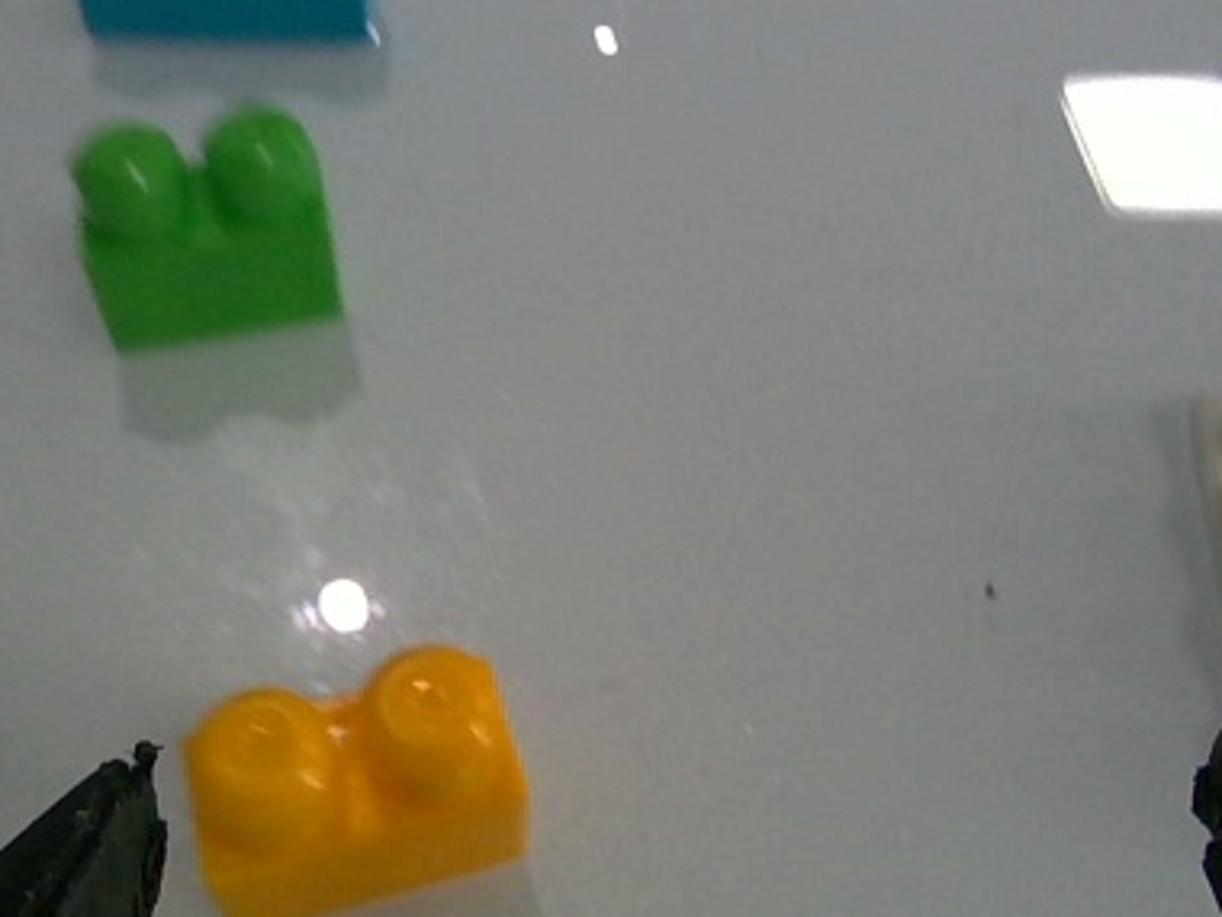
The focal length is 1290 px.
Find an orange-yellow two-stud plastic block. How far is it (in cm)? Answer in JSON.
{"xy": [355, 789], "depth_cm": 23.8}
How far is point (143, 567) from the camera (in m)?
0.317
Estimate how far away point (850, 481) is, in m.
0.339
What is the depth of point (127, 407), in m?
0.345
